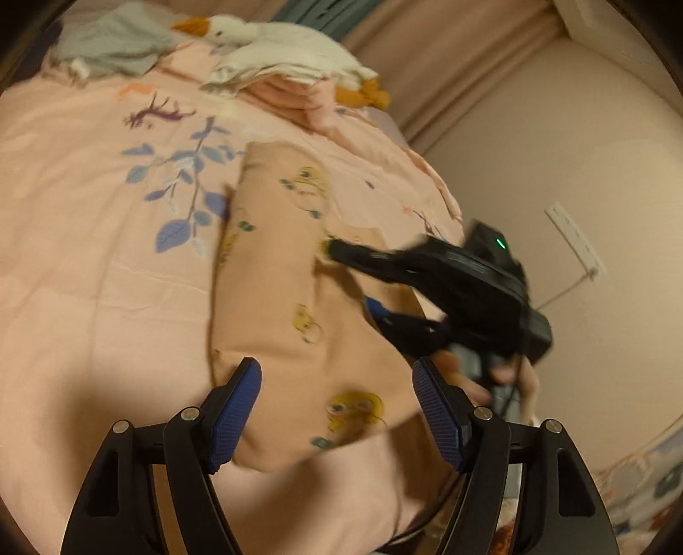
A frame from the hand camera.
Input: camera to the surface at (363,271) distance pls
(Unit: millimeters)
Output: Around 170 millimeters.
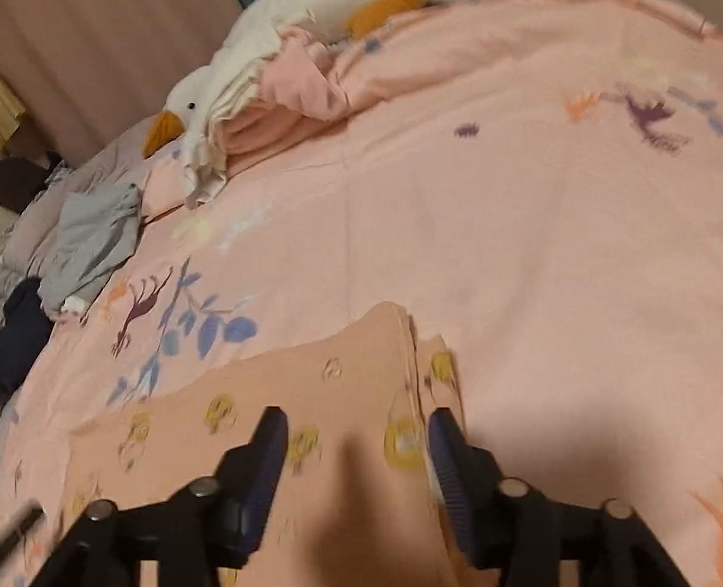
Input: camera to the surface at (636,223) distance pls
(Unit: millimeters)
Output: Around 185 millimeters.
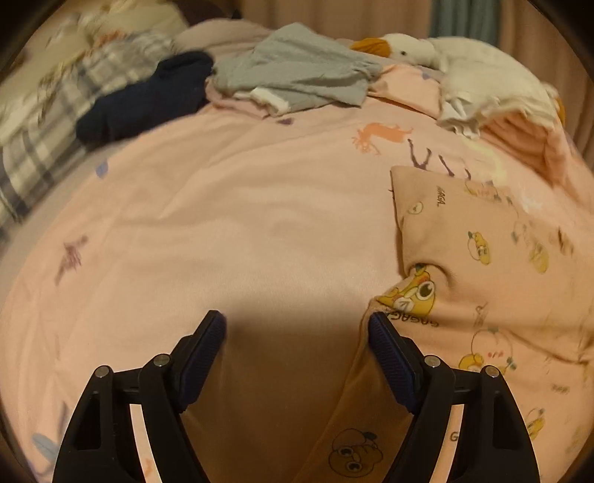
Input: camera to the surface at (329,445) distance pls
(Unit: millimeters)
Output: Around 74 millimeters.
